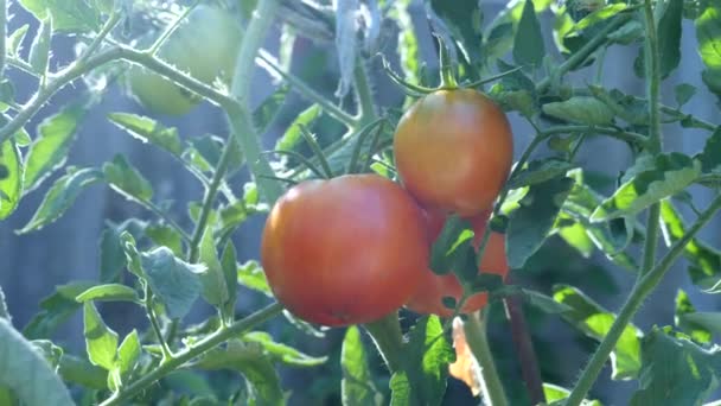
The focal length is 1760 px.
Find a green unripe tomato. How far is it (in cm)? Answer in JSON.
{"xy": [191, 57], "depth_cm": 102.7}
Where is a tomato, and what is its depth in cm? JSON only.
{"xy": [344, 248], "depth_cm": 77.8}
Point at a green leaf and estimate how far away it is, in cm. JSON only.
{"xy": [650, 186], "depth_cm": 69.7}
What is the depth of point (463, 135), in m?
0.754
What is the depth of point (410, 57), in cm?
107.4
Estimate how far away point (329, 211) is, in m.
0.780
